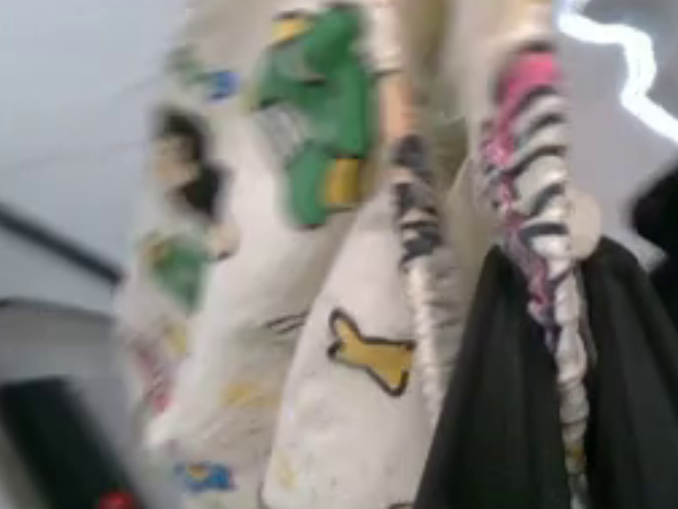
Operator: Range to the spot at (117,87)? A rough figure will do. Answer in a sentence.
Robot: The distance between the lens and the spot at (117,87) is 1.3 m.
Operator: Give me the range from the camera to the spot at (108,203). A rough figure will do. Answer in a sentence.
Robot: Measured from the camera, the spot at (108,203) is 1.2 m away.
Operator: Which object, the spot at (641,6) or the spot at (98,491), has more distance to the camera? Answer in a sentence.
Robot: Of the spot at (641,6) and the spot at (98,491), the one with the larger depth is the spot at (641,6).
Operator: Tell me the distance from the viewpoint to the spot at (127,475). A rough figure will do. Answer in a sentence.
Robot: The camera sees the spot at (127,475) at a depth of 0.8 m.
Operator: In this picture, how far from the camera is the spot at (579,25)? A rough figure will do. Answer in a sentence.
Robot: The picture puts the spot at (579,25) at a depth of 1.4 m.
